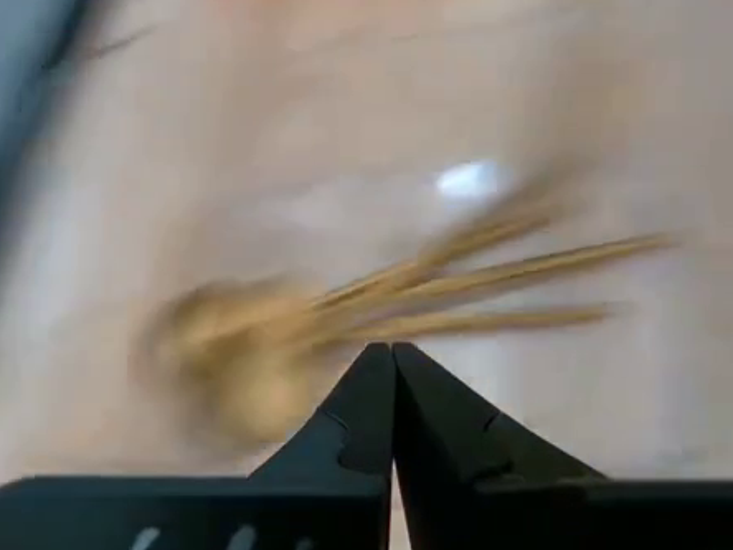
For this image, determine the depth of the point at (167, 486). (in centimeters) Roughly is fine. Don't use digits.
Three centimetres.
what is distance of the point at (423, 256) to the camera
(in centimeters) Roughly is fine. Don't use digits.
Twenty-six centimetres.
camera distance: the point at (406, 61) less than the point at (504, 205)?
No.
